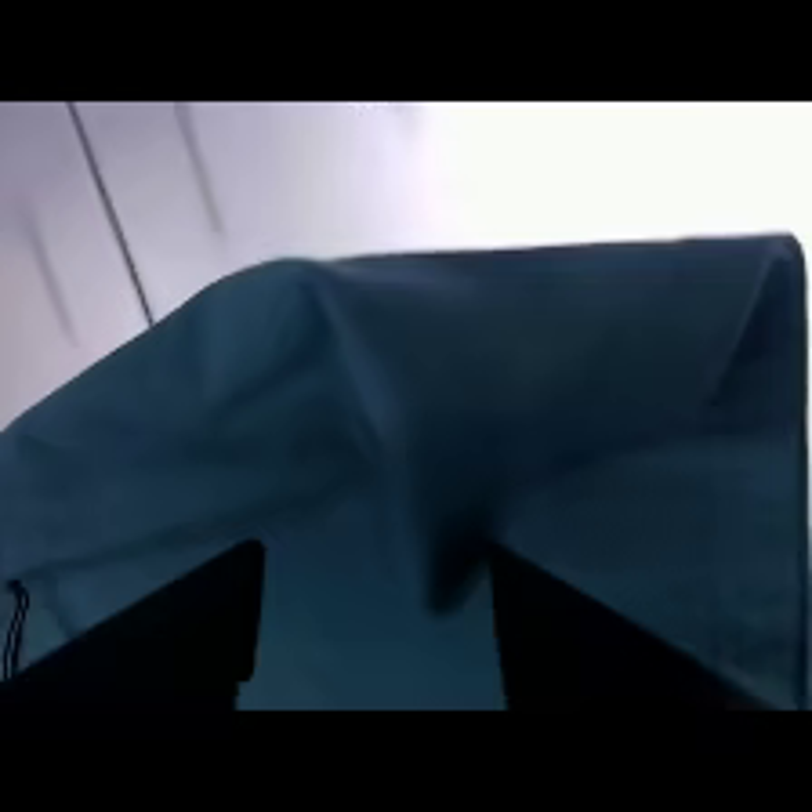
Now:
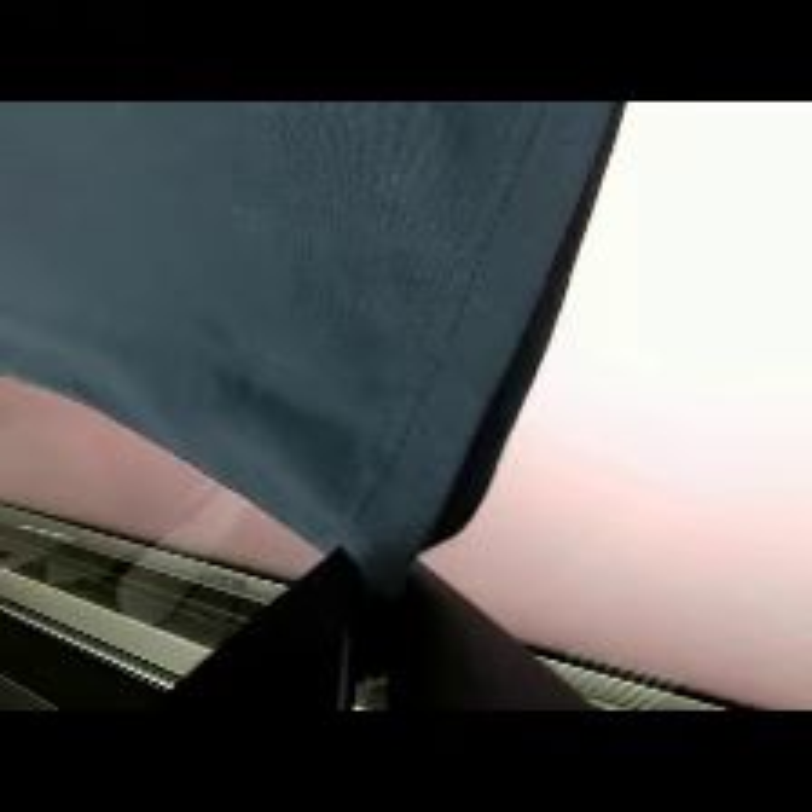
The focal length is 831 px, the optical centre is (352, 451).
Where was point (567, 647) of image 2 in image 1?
out of view
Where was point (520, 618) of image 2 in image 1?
out of view
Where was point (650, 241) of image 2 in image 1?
out of view
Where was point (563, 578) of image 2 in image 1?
out of view
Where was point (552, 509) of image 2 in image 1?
out of view
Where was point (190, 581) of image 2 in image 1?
out of view
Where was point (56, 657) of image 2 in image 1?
out of view
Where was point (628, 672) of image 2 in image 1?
out of view
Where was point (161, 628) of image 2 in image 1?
out of view
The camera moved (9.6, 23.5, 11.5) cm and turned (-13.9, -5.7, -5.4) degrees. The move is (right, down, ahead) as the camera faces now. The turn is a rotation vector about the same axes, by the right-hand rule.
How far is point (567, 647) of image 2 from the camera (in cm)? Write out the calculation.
In image 1: out of view, so can't triangulate
Depth ≈ 25.1 cm
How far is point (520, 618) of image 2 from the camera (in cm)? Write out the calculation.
In image 1: out of view, so can't triangulate
Depth ≈ 25.9 cm
